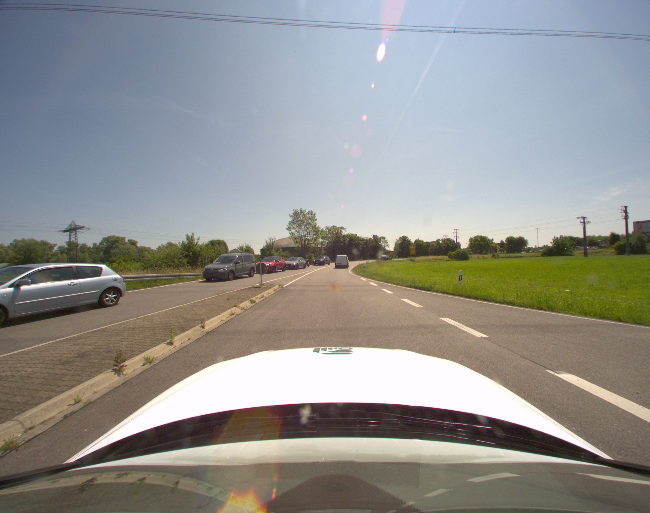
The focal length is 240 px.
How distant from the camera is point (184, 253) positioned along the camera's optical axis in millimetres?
27441

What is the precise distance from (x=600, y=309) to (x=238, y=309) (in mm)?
9863

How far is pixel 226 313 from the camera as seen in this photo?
641cm

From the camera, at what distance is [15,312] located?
227 inches

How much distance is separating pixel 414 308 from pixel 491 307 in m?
2.48

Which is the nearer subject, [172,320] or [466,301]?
[172,320]

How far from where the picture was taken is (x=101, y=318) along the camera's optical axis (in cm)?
634

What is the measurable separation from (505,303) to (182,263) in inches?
1116

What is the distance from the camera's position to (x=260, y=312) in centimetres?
671

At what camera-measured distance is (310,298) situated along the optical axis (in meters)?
8.96

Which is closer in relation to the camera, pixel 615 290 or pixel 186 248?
pixel 615 290

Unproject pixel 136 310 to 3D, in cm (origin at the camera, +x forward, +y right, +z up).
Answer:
(729, -578, -165)

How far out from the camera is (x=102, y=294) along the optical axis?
303 inches

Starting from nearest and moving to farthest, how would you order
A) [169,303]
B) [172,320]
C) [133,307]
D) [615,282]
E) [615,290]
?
[172,320], [133,307], [169,303], [615,290], [615,282]

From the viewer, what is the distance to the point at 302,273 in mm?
23377

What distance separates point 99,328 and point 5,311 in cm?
273

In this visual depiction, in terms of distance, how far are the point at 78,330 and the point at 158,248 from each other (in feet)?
82.7

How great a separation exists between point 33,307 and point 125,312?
1.79 m

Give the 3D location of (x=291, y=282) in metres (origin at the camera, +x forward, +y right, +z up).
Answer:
(14.51, -2.30, -1.62)

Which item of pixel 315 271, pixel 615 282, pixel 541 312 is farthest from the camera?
pixel 315 271

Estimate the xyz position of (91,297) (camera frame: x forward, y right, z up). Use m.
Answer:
(7.32, -7.15, -1.25)

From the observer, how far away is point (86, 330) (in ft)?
17.2

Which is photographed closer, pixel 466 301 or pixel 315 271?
pixel 466 301
